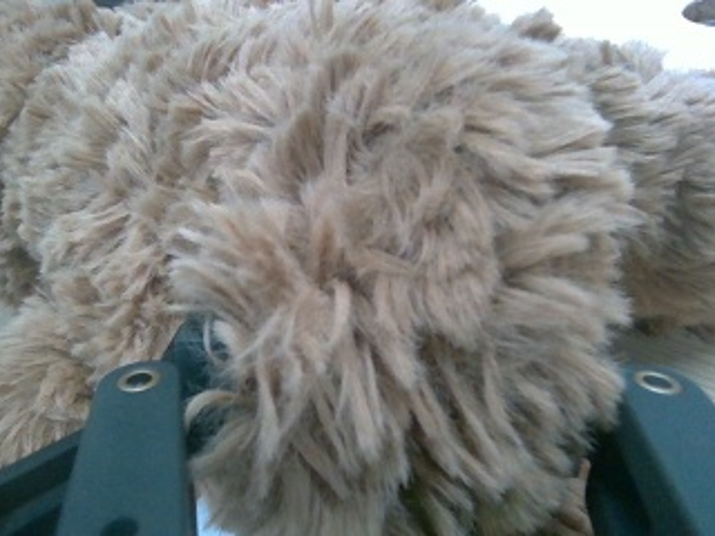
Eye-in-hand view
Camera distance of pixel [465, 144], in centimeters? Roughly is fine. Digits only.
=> 8
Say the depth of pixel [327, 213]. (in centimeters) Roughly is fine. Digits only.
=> 7
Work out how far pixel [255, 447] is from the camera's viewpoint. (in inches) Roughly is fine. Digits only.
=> 3
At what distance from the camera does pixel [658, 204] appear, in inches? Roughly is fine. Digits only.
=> 4
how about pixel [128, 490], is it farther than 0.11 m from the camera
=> No.
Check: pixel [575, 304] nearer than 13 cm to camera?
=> Yes.
